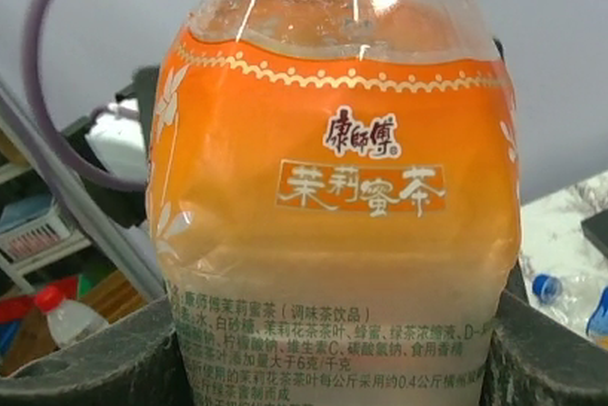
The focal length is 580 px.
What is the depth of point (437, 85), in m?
0.087
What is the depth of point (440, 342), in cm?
8.8
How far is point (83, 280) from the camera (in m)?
2.317
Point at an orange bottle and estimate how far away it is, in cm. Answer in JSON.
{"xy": [335, 164], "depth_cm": 8.2}
